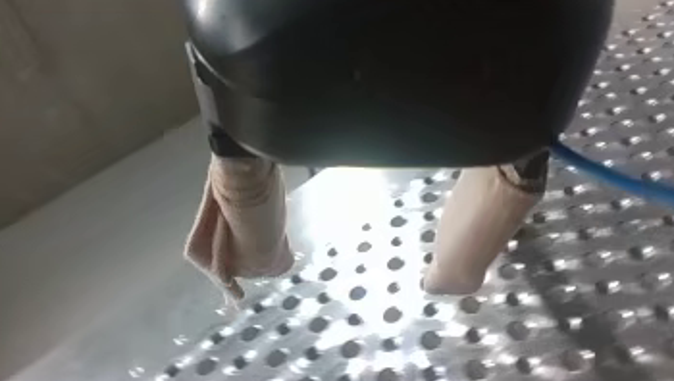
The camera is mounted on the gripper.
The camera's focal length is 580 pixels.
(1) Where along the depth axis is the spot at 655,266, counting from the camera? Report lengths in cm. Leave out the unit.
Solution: 19.1
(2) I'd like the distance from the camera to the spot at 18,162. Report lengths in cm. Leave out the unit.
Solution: 211.8
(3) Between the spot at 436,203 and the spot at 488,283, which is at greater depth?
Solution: spot at 436,203
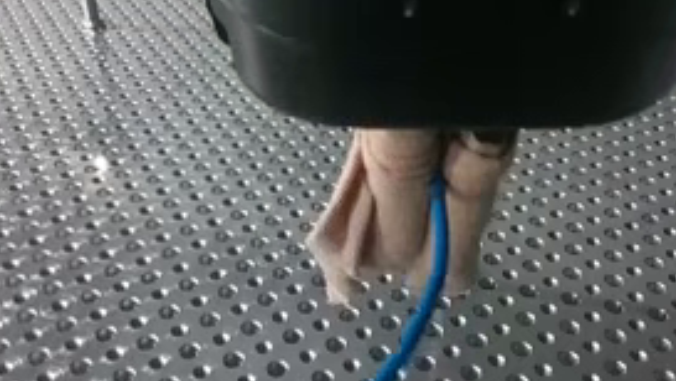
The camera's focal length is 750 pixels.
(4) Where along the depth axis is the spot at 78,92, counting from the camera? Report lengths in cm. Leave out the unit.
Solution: 54.3
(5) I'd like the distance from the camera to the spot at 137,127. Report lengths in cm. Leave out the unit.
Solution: 50.3
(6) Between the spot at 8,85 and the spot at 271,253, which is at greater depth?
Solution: spot at 8,85
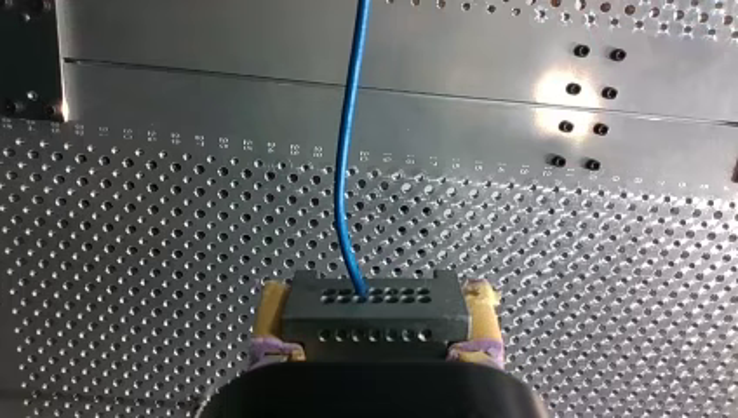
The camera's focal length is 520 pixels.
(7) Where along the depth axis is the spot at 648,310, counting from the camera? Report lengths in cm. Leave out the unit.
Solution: 51.0
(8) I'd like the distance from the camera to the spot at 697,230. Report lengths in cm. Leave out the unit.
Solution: 48.4
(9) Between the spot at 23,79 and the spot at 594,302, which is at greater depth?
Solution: spot at 594,302
